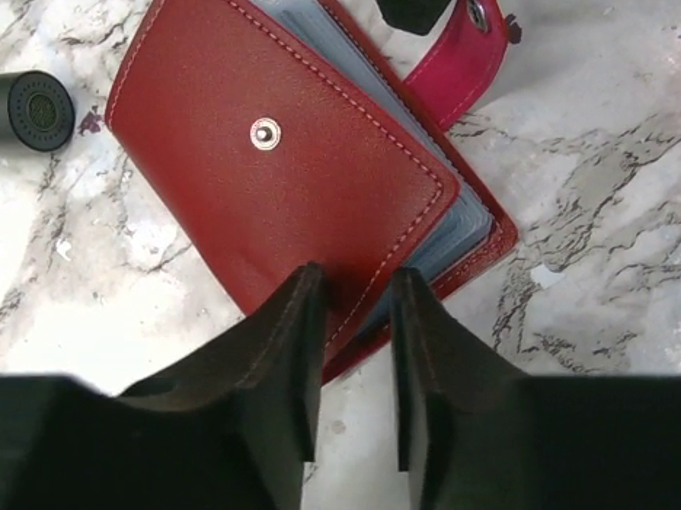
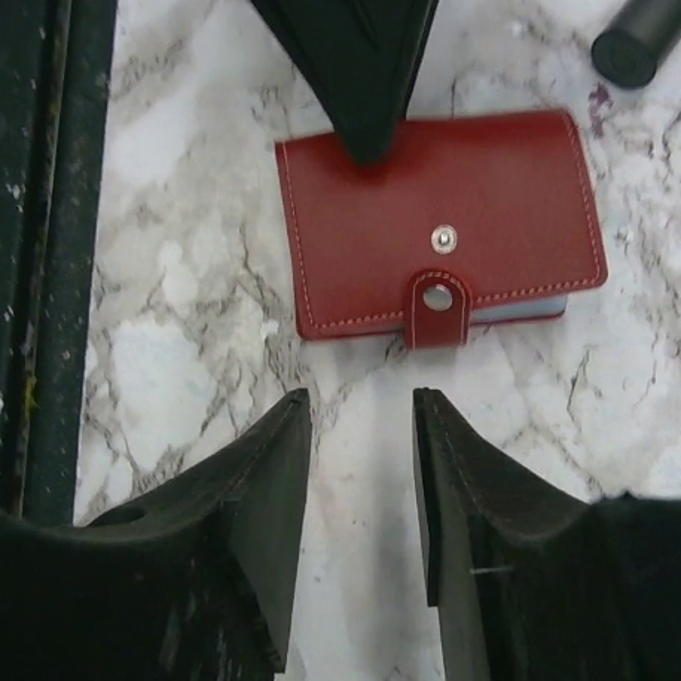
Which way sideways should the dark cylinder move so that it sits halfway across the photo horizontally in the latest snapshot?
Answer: Left.
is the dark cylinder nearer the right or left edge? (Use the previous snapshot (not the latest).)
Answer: Left.
